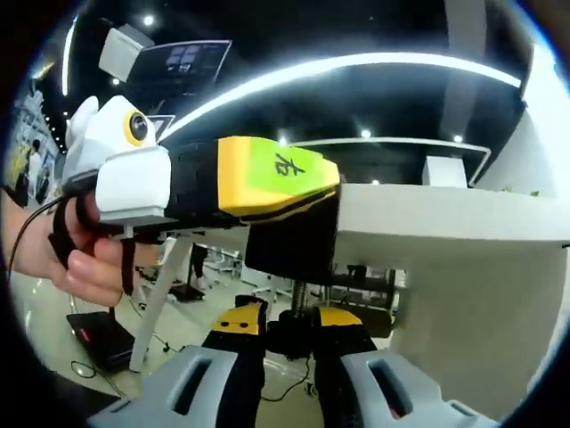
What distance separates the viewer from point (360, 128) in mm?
2949

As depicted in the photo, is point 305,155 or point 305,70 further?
point 305,70

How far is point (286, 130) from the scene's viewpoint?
3407 millimetres

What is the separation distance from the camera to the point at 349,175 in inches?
172.54

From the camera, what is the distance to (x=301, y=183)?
68 millimetres

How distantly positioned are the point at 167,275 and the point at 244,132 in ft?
12.128

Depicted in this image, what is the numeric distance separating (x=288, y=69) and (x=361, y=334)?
94.13 inches

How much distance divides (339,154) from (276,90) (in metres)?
1.885

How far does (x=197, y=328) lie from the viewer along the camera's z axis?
43.19 inches

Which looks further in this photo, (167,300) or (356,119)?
(356,119)

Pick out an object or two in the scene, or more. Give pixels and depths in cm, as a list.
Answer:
- fixture [294,242]: 9.0 cm
- white desk [444,215]: 6.4 cm
- retaining clip [289,332]: 9.1 cm

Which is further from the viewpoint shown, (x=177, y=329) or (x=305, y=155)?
(x=177, y=329)

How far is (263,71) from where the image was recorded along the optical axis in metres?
2.145

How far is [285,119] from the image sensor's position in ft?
10.283

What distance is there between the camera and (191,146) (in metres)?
0.060

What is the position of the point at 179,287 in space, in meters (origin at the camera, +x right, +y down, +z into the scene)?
(-1.268, 0.807, 1.699)

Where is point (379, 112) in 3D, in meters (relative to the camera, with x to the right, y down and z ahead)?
(1.387, -1.644, 2.496)

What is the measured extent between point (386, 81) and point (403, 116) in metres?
0.729
